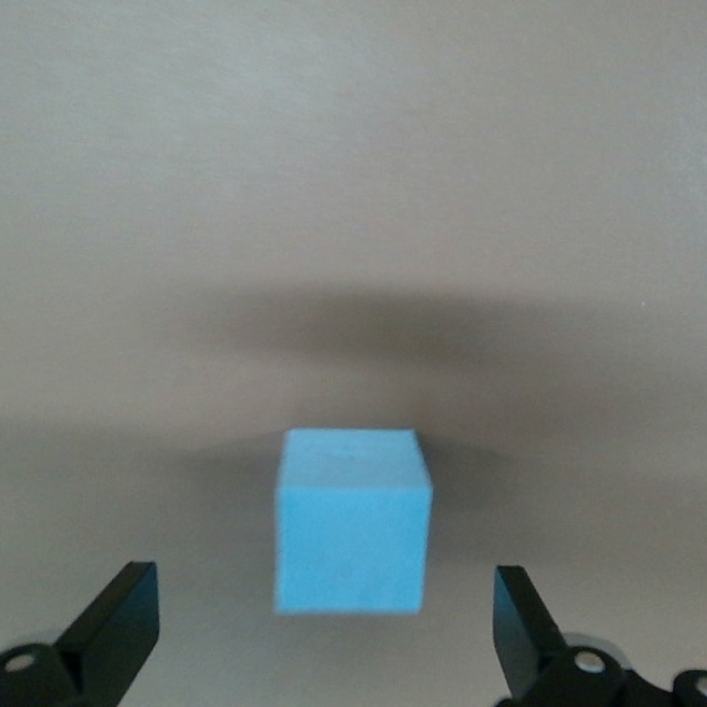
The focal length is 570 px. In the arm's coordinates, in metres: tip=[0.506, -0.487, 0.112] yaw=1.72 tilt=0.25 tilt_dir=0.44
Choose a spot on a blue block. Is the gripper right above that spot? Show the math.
Blue block: pixel (354, 486)
Going straight down, the gripper lands at: (326, 496)
Gap right in the picture ~ 0.009 m
Gap up in the picture ~ 0.003 m
Picture right, in the arm's axes = (cos(yaw), sin(yaw)) = (cos(1.72), sin(1.72)) = (-0.149, 0.989)
Picture up, in the arm's axes = (-sin(yaw), cos(yaw)) = (-0.989, -0.149)
Move = gap right * picture right + gap up * picture up = 0.009 * (-0.149, 0.989) + 0.003 * (-0.989, -0.149) = (-0.004, 0.008) m
New position = tip + move = (0.506, -0.487) + (-0.004, 0.008) = (0.502, -0.479) m
Distance to move = sqrt((-0.004)**2 + 0.008**2) = 0.009 m
Lined up (within 0.02 m)? 0.009 < 0.02, so yes
